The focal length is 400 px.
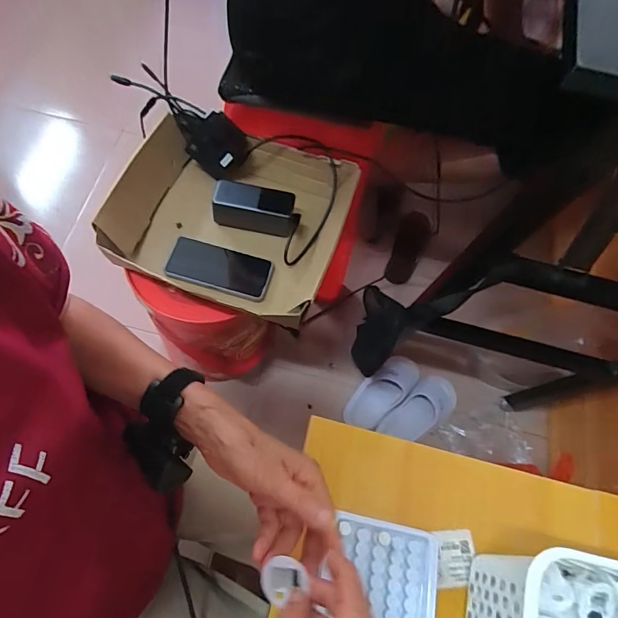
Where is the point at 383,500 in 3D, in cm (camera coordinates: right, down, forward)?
(7.7, 20.5, 41.6)

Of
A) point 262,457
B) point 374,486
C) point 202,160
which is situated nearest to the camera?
point 262,457

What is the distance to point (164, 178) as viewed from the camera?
0.674 metres

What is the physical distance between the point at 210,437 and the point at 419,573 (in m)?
0.224

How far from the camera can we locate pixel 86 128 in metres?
1.664

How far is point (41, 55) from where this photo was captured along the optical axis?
59.48 inches

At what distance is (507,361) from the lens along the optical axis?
958 mm

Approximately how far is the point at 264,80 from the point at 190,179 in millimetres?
194

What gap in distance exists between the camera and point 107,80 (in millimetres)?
1588

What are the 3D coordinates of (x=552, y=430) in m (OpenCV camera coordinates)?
(0.549, 0.286, 0.966)

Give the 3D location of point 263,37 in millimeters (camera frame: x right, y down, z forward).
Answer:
(-63, -335, 543)

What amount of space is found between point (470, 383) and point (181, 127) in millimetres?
830

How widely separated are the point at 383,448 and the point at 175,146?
1.893 ft

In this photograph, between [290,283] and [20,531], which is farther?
[290,283]

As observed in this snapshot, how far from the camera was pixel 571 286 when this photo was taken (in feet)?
1.758

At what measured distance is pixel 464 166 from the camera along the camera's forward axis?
718mm

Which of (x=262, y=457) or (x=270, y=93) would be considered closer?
(x=262, y=457)

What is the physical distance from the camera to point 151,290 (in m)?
0.620

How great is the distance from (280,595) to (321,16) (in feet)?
1.939

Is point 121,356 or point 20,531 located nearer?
point 20,531

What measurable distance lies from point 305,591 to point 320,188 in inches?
24.84

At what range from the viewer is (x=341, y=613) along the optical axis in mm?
199

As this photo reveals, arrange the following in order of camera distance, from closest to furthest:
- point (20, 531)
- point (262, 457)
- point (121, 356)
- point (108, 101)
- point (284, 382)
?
point (20, 531), point (262, 457), point (121, 356), point (284, 382), point (108, 101)
